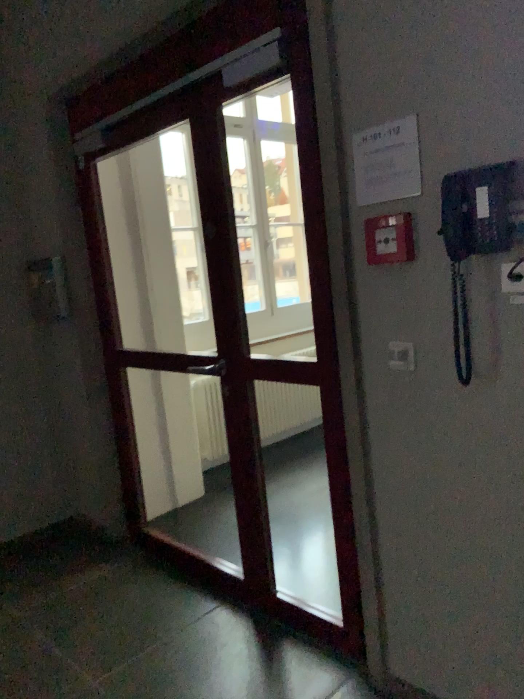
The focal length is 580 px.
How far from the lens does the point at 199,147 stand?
7.52 ft

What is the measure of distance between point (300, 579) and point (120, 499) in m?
1.18

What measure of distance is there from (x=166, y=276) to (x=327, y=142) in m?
2.00

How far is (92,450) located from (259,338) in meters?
1.73

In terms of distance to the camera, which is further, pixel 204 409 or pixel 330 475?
pixel 204 409

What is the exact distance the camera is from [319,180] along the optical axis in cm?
187

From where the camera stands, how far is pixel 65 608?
2.64 m

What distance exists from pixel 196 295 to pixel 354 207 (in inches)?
116

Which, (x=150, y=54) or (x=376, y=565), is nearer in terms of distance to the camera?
(x=376, y=565)

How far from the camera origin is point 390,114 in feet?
5.28

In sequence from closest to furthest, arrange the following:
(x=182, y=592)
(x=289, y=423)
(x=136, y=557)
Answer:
1. (x=182, y=592)
2. (x=136, y=557)
3. (x=289, y=423)

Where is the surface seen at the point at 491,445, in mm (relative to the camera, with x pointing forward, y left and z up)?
(1561, -617, -276)

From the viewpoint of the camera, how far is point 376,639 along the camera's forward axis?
6.52 feet

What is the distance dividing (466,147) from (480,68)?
0.18 m

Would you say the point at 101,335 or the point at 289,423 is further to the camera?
the point at 289,423

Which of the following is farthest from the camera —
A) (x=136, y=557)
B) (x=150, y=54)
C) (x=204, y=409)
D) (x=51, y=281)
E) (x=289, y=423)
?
(x=289, y=423)

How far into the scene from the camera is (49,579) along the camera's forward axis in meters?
2.93

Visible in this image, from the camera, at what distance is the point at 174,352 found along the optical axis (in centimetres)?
370

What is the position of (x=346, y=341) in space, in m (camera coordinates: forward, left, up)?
(1.82, -0.27, 0.00)

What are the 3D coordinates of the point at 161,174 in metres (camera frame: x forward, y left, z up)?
(3.69, 0.63, 1.06)

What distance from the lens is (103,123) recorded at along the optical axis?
274cm

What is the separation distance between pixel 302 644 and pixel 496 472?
1.13 m

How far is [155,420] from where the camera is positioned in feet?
11.7
